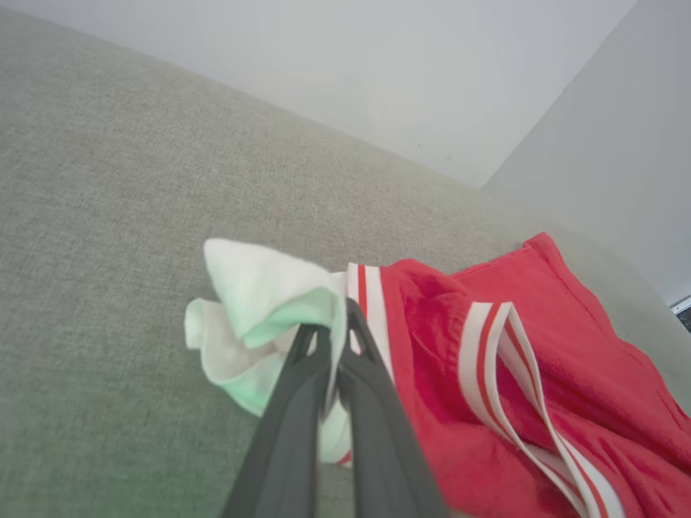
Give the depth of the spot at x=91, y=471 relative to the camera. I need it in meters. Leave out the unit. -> 0.106
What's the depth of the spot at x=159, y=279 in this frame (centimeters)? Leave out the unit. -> 15.2
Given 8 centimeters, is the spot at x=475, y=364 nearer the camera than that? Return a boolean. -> False
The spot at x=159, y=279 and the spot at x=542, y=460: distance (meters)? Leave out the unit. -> 0.188
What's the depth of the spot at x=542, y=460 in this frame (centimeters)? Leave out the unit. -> 16.1
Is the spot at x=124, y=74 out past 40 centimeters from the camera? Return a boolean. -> False
